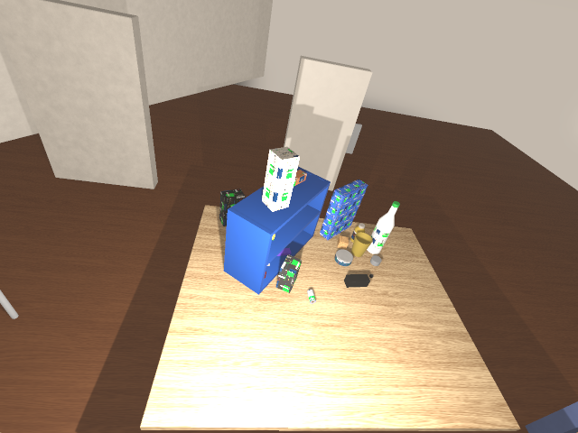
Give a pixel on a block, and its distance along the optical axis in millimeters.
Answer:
(357,280), 1267 millimeters

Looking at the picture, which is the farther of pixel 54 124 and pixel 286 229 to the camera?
pixel 54 124

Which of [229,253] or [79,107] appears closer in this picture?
[229,253]

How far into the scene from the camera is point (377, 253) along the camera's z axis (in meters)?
1.488

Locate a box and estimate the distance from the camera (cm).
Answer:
[288,273], 113.8 cm

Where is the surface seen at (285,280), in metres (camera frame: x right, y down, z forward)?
(-0.013, 0.259, 1.168)

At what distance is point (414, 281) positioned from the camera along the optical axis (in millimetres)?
1384

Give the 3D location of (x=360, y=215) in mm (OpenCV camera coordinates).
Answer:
(694, -13, 2815)

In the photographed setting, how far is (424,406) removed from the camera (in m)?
0.956

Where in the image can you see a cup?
[360, 247]

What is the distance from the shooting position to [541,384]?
1.783 m

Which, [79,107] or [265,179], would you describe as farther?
[79,107]

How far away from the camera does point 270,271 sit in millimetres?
1251

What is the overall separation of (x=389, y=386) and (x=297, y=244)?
679 millimetres

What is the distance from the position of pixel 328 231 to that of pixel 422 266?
0.509 m

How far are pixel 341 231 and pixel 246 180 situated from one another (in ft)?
5.191

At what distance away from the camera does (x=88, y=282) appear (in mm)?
1757

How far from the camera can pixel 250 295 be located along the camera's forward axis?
1.161 meters

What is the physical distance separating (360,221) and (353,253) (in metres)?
1.348

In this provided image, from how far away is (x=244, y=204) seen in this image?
106.1 centimetres
